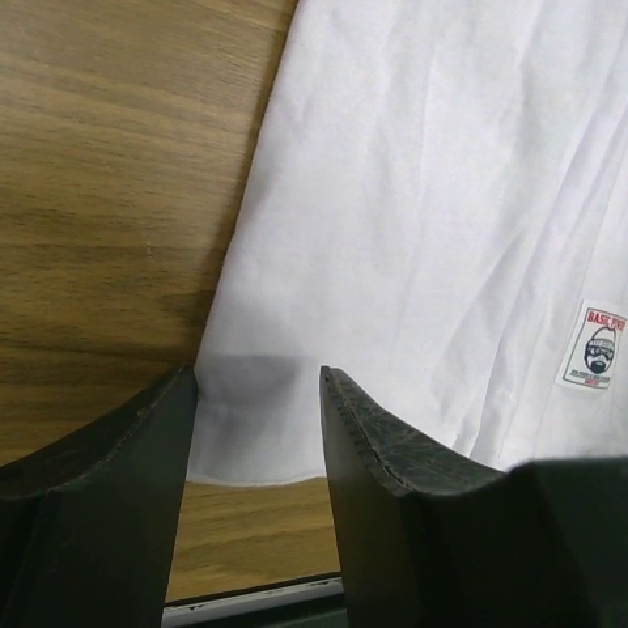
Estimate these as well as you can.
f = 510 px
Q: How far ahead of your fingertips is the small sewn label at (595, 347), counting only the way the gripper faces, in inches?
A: about 2.3 in
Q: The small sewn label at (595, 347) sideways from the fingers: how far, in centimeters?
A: right by 15.6 cm
